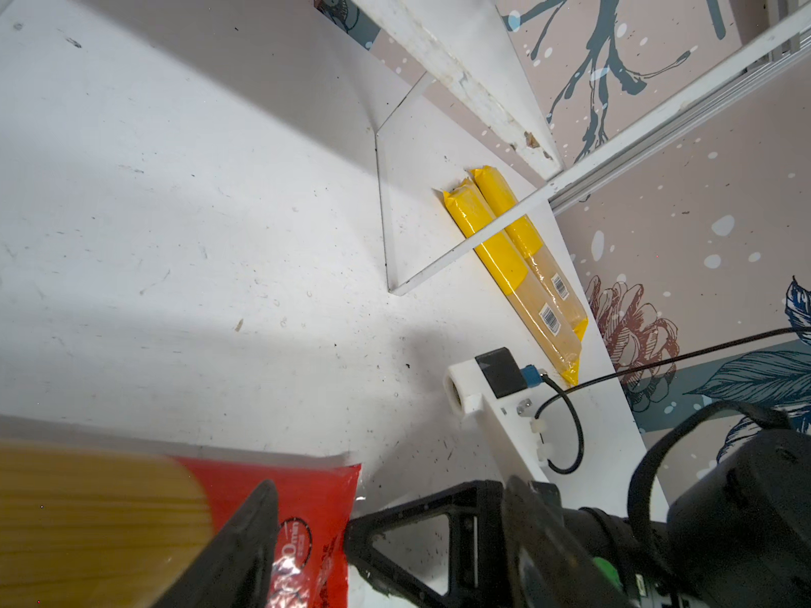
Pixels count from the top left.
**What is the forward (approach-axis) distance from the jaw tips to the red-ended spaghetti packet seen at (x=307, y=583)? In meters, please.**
approximately 0.03 meters

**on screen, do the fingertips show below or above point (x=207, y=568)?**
above

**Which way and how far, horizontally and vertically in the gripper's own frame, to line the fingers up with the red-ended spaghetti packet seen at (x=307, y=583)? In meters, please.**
left by 0.04 meters, then down by 0.10 meters

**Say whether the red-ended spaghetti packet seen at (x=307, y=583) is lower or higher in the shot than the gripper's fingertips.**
lower

